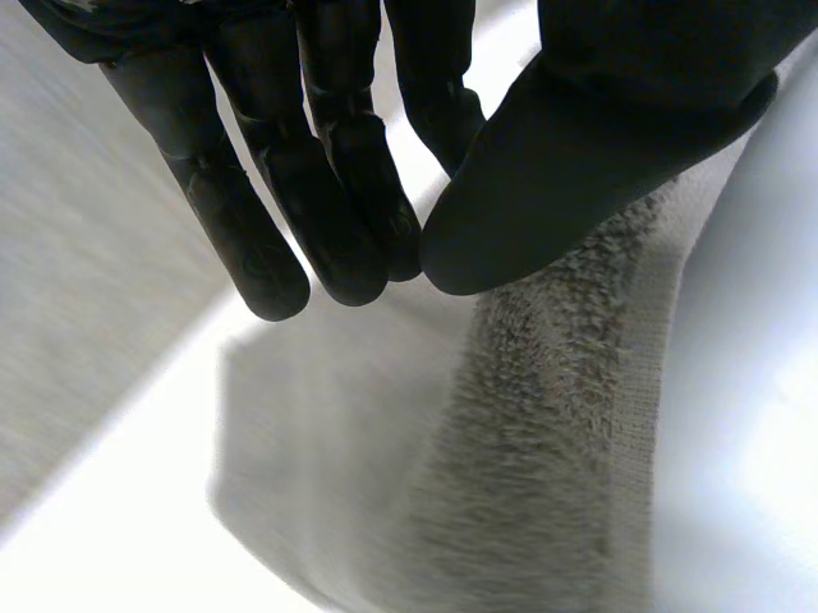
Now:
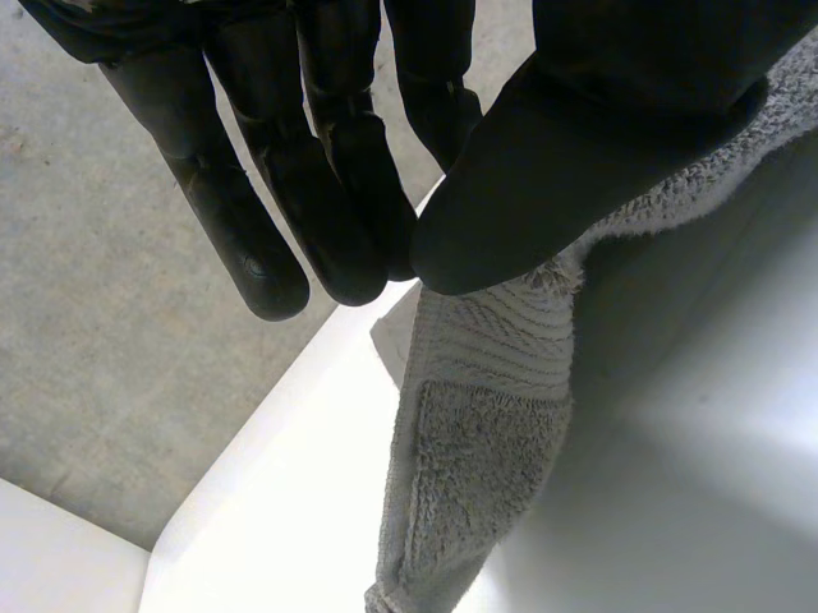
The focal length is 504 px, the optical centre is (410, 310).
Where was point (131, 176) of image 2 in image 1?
out of view
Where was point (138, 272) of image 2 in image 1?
out of view
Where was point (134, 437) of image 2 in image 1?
out of view
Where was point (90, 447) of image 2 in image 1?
out of view
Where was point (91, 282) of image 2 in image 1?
out of view
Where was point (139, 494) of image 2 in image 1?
out of view
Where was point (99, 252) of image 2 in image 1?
out of view
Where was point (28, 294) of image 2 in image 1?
out of view
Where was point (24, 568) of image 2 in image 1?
out of view
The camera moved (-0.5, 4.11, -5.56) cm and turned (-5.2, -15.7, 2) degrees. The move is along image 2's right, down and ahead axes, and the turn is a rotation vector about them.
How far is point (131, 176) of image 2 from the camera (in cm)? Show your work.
Same point in image 1: out of view, so can't triangulate
Depth by eye ≈ 60.6 cm
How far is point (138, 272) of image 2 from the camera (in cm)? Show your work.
Same point in image 1: out of view, so can't triangulate
Depth by eye ≈ 61.9 cm
